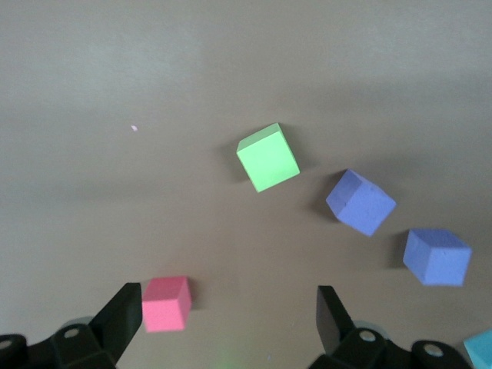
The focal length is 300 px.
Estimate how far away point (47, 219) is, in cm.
46.6
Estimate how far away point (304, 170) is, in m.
0.44
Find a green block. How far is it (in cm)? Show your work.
Location: (265, 155)
Edge pixels: (245, 169), (288, 147)
Span in pixels = √((288 - 245)² + (169 - 147)²) = 48 px
Physical span ≈ 6.0 cm
Distance = focal length × physical span / span in pixels = 300 × 6.0 / 48 = 37.5 cm
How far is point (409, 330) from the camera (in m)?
0.55
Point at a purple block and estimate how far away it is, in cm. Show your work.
Location: (359, 204)
Edge pixels: (335, 187), (383, 221)
Span in pixels = √((383 - 335)² + (221 - 187)²) = 59 px
Physical span ≈ 7.9 cm
Distance = focal length × physical span / span in pixels = 300 × 7.9 / 59 = 40.2 cm
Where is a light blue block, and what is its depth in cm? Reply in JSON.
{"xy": [479, 345], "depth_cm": 53.6}
